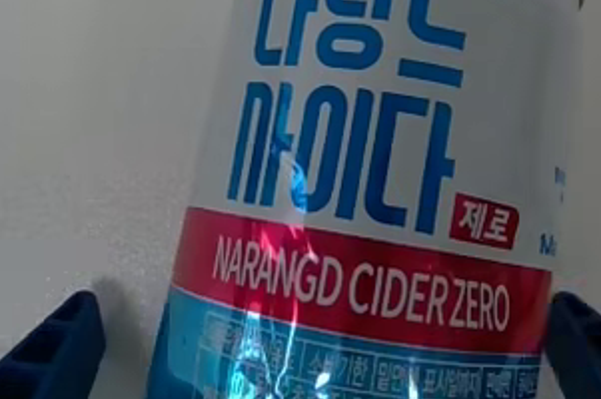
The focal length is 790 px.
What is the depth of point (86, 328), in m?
0.129
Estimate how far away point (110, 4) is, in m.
0.149
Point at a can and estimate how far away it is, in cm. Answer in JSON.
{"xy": [350, 354], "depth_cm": 9.1}
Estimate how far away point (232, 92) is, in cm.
10.8
